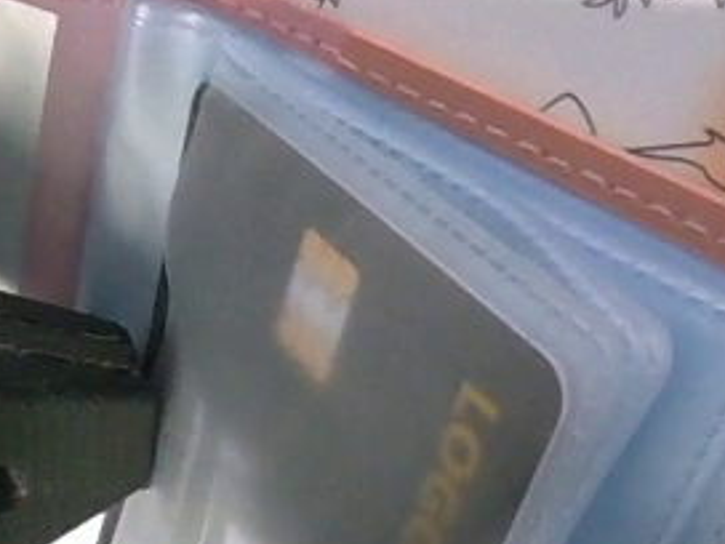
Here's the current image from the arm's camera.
Prompt: What's the distance from my viewpoint to point column 163, row 132?
1: 8.3 in 2: 4.4 in 3: 1.3 in 4: 2.4 in
Response: 2

Prompt: What's the distance from my viewpoint to point column 249, row 268?
1: 4.1 in 2: 2.9 in
Response: 1

Prompt: What's the distance from my viewpoint to point column 390, row 422?
1: 2.5 in 2: 7.7 in 3: 3.6 in 4: 5.3 in
Response: 3

Prompt: What's the distance from my viewpoint to point column 662, row 369?
1: 0.7 in 2: 1.2 in 3: 3.5 in 4: 2.1 in
Response: 3

Prompt: What's the distance from my viewpoint to point column 707, row 497?
1: 12.7 in 2: 3.6 in 3: 1.9 in 4: 6.8 in
Response: 2

Prompt: What's the distance from my viewpoint to point column 171, row 350?
1: 4.6 in 2: 2.3 in 3: 18.5 in 4: 9.2 in
Response: 1

